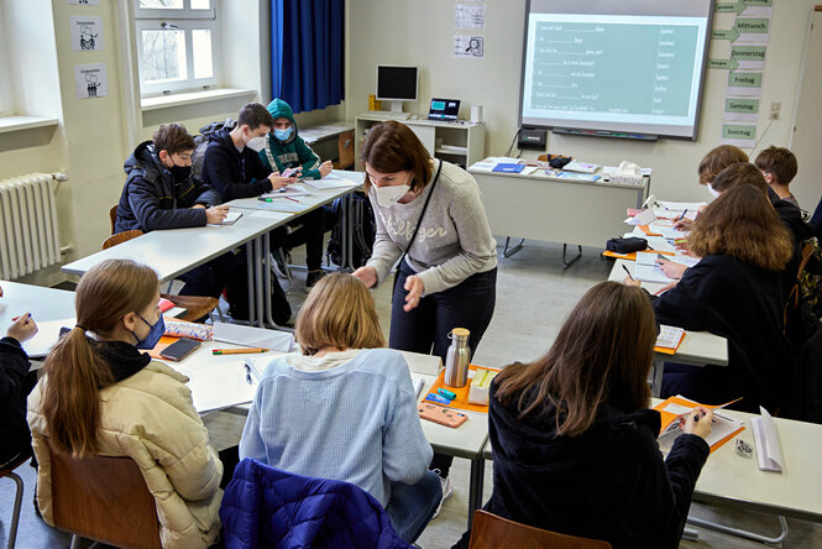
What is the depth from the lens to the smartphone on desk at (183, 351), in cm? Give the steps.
Opposite edges: (165, 360), (194, 339)
Real size across the line of sight ≈ 11.8 cm
Size in the image = √((194 - 165)² + (360 - 339)²) = 36 px
Focal length ≈ 760 px
Depth = focal length × real size / size in the image = 760 × 11.8 / 36 = 249.1 cm
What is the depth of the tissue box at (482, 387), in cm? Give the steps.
Opposite edges: (486, 369), (476, 405)
Real size across the line of sight ≈ 10.9 cm
Size in the image = √((486 - 476)² + (405 - 369)²) = 37 px
Depth = focal length × real size / size in the image = 760 × 10.9 / 37 = 223.9 cm
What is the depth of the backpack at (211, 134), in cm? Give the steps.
Opposite edges: (232, 118), (193, 174)
Real size across the line of sight ≈ 41.1 cm
Size in the image = √((232 - 193)² + (174 - 118)²) = 68 px
Depth = focal length × real size / size in the image = 760 × 41.1 / 68 = 459.4 cm
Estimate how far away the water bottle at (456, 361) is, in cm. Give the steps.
Opposite edges: (462, 328), (454, 387)
Real size across the line of sight ≈ 17.8 cm
Size in the image = √((462 - 454)² + (387 - 328)²) = 60 px
Depth = focal length × real size / size in the image = 760 × 17.8 / 60 = 225.5 cm
